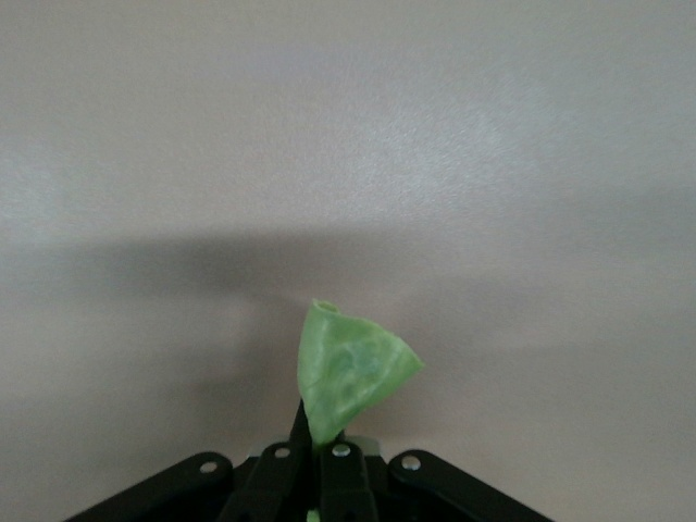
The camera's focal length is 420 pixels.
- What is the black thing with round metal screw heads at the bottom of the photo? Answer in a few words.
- a robotic gripper
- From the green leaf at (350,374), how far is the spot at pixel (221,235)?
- 9.2 centimeters
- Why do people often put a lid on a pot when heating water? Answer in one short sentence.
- A lid keeps the heat in, so the water boils sooner.
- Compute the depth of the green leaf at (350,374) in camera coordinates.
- 13.0 centimeters
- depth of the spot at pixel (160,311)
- 18.8 centimeters
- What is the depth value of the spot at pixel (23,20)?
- 17.4 centimeters
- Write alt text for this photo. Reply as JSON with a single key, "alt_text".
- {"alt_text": "A black gripper holding a thin, pale green piece in front of a plain greyish surface"}
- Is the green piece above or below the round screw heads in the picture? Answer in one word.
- Above
